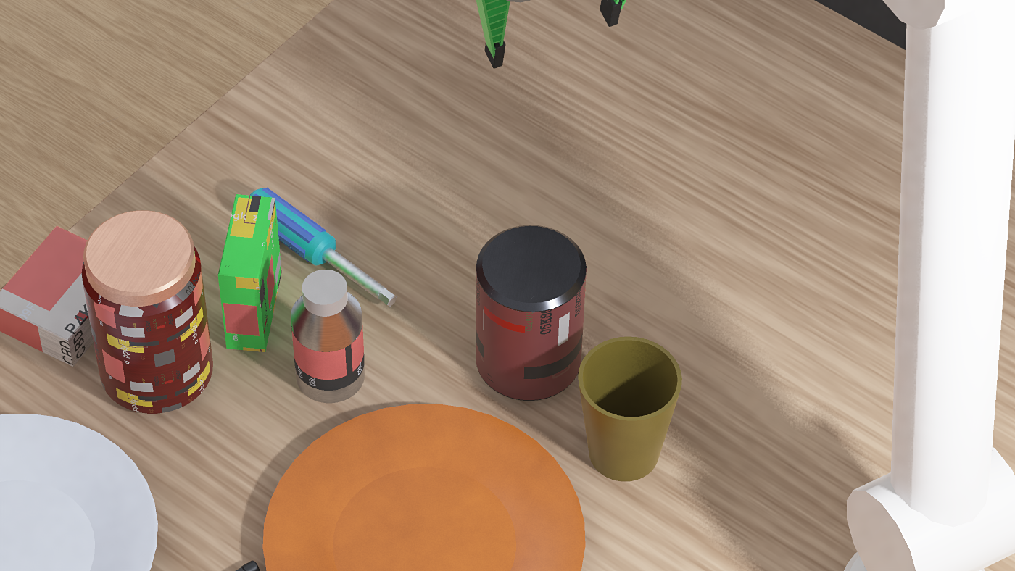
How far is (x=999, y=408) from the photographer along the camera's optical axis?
187.1cm

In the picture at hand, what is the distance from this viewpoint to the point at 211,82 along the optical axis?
2.979m

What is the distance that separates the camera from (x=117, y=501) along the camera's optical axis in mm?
1799

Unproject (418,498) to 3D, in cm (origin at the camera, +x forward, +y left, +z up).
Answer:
(181.4, 6.0, -14.4)

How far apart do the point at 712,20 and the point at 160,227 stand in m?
0.524

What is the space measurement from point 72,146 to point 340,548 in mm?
1229

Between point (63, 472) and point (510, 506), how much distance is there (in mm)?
303

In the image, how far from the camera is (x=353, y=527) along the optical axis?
179.9 centimetres

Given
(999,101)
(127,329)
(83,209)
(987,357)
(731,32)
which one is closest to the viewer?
(999,101)

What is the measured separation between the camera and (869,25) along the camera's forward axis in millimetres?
2087

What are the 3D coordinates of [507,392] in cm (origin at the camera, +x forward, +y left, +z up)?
(186.2, 0.0, -7.4)

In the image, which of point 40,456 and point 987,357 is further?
point 40,456

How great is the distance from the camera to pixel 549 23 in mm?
2091

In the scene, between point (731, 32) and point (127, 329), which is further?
point (731, 32)

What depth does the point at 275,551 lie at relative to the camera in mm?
1776

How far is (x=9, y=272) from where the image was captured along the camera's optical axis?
2812 mm

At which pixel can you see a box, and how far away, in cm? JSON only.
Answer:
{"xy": [50, 299], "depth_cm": 187.9}

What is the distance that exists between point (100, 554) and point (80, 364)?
163 millimetres

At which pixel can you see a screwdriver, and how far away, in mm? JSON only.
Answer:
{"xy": [319, 246], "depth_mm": 1922}
